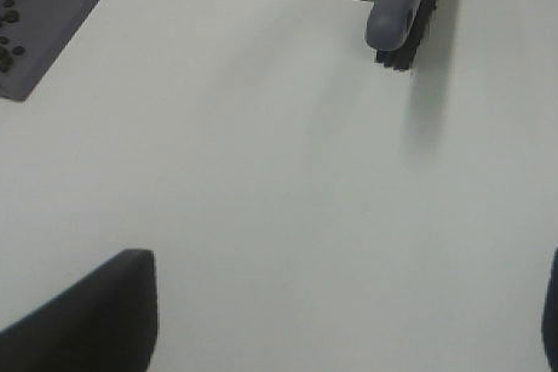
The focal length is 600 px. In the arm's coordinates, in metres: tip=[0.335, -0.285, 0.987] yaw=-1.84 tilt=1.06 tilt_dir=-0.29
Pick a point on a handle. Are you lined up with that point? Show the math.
Handle: at (390, 21)
Where the gripper would land if lowered vertically: below the image
Error right in the image ≈ 0.038 m
Error up in the image ≈ 0.271 m
Image right, in the arm's axes = (cos(yaw), sin(yaw)) = (cos(-1.84), sin(-1.84)) = (-0.266, -0.964)
Image up, in the arm's axes = (-sin(yaw), cos(yaw)) = (0.964, -0.266)
Move = error right · image right + error up · image up = 0.038 · (-0.266, -0.964) + 0.271 · (0.964, -0.266) = (0.251, -0.109) m
Goal = tip + move = (0.335, -0.285) + (0.251, -0.109) = (0.586, -0.394) m
Distance to move = √(0.251² + (-0.109)²) = 0.274 m
Lined up (within 0.02 m)? 0.274 ≥ 0.02, so no
